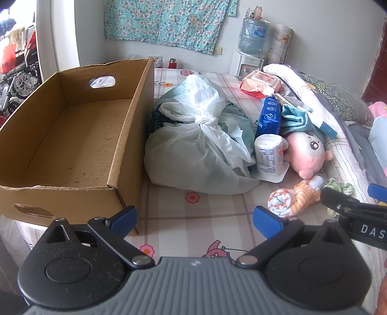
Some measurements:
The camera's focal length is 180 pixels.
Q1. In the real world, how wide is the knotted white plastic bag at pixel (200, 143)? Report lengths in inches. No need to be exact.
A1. 7

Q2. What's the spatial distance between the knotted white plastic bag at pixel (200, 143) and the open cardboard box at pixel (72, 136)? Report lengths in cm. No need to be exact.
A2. 29

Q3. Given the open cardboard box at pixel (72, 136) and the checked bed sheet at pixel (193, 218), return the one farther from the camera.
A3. open cardboard box

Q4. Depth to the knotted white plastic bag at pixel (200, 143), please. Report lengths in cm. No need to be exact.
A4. 25

